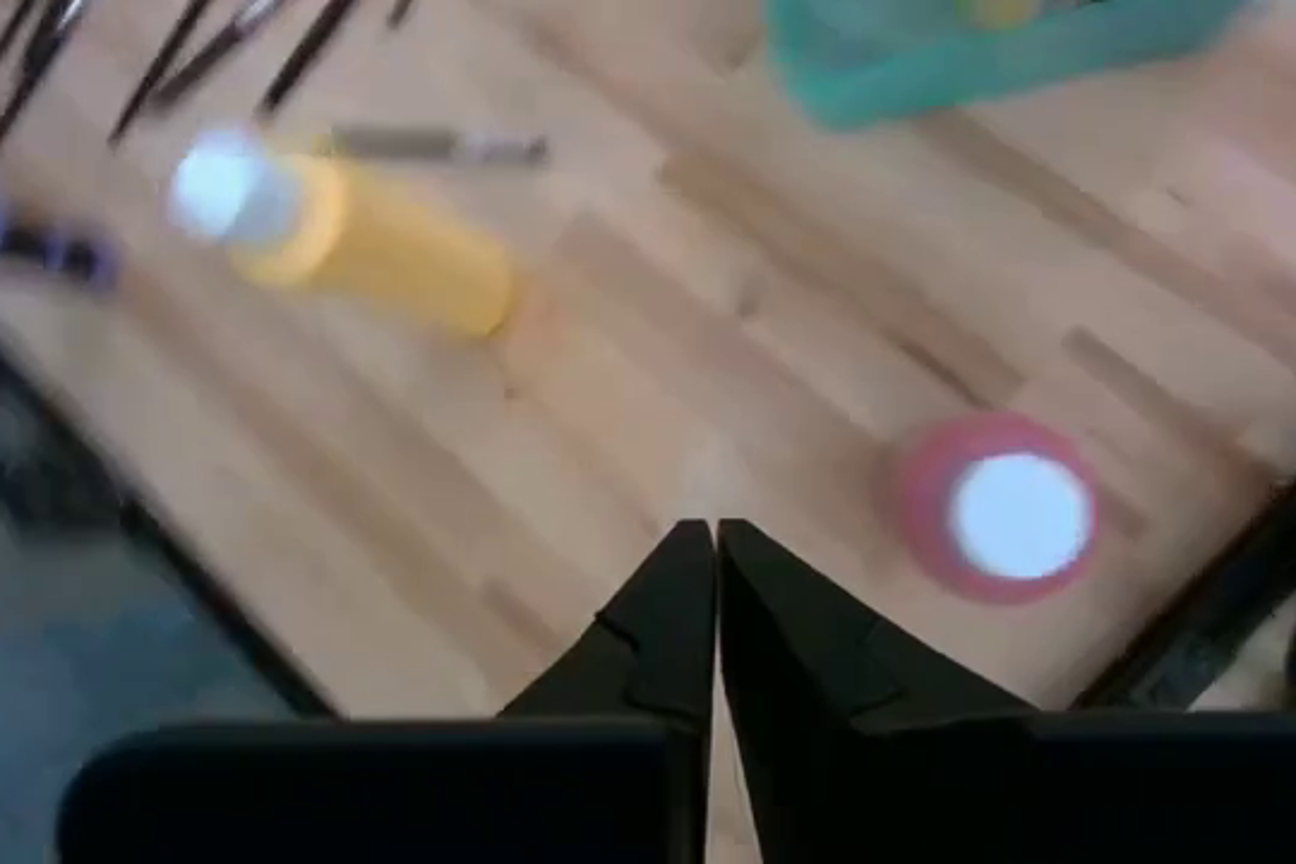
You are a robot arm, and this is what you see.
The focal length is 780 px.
Which is smaller in the real world: the yellow bottle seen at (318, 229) or the cap seen at (1023, 500)?
A: the yellow bottle
B: the cap
=> B
To reach the cap seen at (1023, 500), does the yellow bottle need to go left or right, judging by the image?
A: right
B: left
=> A
